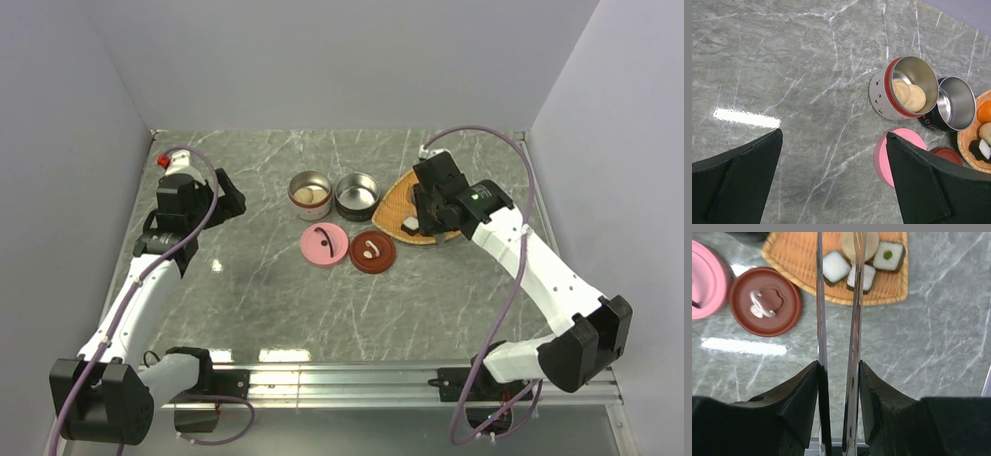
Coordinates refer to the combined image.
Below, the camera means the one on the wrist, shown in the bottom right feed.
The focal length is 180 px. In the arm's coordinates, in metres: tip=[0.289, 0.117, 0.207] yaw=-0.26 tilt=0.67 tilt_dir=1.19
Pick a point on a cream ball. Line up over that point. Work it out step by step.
Cream ball: at (871, 241)
Spot straight below the gripper: (833, 331)
Offset right in the image ≈ 0.059 m
Offset up in the image ≈ 0.141 m
Image right, in the arm's axes = (cos(yaw), sin(yaw)) = (cos(-0.26), sin(-0.26)) = (0.966, -0.257)
Image up, in the arm's axes = (-sin(yaw), cos(yaw)) = (0.257, 0.966)
Move = offset right × image right + offset up × image up = 0.059 × (0.966, -0.257) + 0.141 × (0.257, 0.966) = (0.093, 0.121) m
Target = tip + move = (0.289, 0.117) + (0.093, 0.121) = (0.382, 0.238) m
Length of the move = √(0.093² + 0.121²) = 0.153 m
Lined up before moving (within 0.02 m)? 0.153 ≥ 0.02, so no
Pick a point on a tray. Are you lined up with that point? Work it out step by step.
Tray: at (800, 260)
Spot straight below the gripper: (833, 331)
Offset right in the image ≈ -0.052 m
Offset up in the image ≈ 0.118 m
Image right, in the arm's axes = (cos(yaw), sin(yaw)) = (cos(-0.26), sin(-0.26)) = (0.966, -0.257)
Image up, in the arm's axes = (-sin(yaw), cos(yaw)) = (0.257, 0.966)
Move = offset right × image right + offset up × image up = -0.052 × (0.966, -0.257) + 0.118 × (0.257, 0.966) = (-0.020, 0.127) m
Target = tip + move = (0.289, 0.117) + (-0.020, 0.127) = (0.269, 0.244) m
Length of the move = √((-0.020)² + 0.127²) = 0.129 m
Lined up (within 0.02 m)? 0.129 ≥ 0.02, so no
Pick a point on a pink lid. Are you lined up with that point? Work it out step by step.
Pink lid: at (703, 278)
Spot straight below the gripper: (833, 331)
Offset right in the image ≈ -0.200 m
Offset up in the image ≈ 0.088 m
Image right, in the arm's axes = (cos(yaw), sin(yaw)) = (cos(-0.26), sin(-0.26)) = (0.966, -0.257)
Image up, in the arm's axes = (-sin(yaw), cos(yaw)) = (0.257, 0.966)
Move = offset right × image right + offset up × image up = -0.200 × (0.966, -0.257) + 0.088 × (0.257, 0.966) = (-0.171, 0.136) m
Target = tip + move = (0.289, 0.117) + (-0.171, 0.136) = (0.118, 0.253) m
Length of the move = √((-0.171)² + 0.136²) = 0.218 m
Lined up (within 0.02 m)? 0.218 ≥ 0.02, so no
